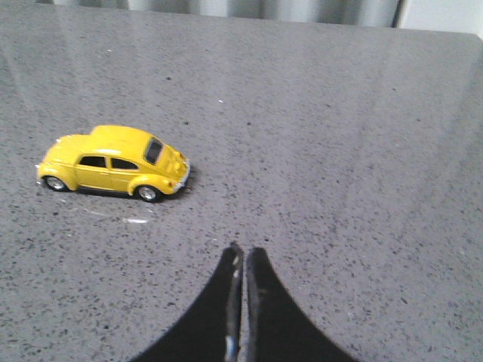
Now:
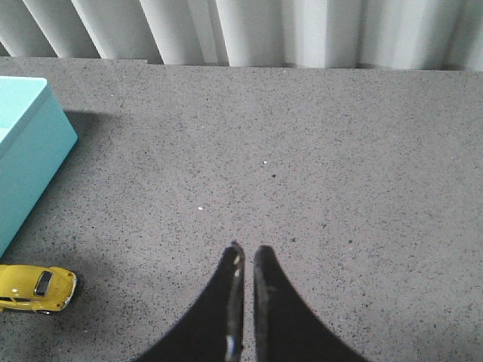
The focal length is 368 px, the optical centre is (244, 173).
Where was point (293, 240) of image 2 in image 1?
[187, 122]
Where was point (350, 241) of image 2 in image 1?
[248, 123]
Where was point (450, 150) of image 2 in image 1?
[344, 68]
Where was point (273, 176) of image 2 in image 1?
[169, 78]
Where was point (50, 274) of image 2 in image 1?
out of view
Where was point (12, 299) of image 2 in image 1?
out of view
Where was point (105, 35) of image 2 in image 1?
out of view
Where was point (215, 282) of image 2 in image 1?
on the gripper
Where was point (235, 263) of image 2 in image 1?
on the gripper
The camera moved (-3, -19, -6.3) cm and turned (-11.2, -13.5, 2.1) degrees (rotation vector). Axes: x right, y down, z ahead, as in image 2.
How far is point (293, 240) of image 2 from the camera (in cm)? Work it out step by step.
Match in image 1: (187, 122)
Lens distortion: small
Corrected for the turn = (187, 122) rotated by (11.2, 13.5, -2.1) degrees = (271, 47)
Shift in y = 47 - 240 = -193 px
Pixels from centre = 47 - 173 = -126 px
Depth = (focal length * move down - pixels from centre * move ahead) / shift = (368 * (-19) - (-126) * (-6.3)) / (-193) = (-6992 - 793.8) / (-193) = -7785.8 / (-193) = 40.3 cm
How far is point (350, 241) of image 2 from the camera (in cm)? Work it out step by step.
Match in image 1: (248, 123)
Lens distortion: small
Corrected for the turn = (248, 123) rotated by (11.2, 13.5, -2.1) degrees = (336, 42)
Shift in y = 42 - 241 = -199 px
Pixels from centre = 42 - 173 = -131 px
Depth = (focal length * move down - pixels from centre * move ahead) / shift = (368 * (-19) - (-131) * (-6.3)) / (-199) = (-6992 - 825.3) / (-199) = -7817.3 / (-199) = 39.3 cm
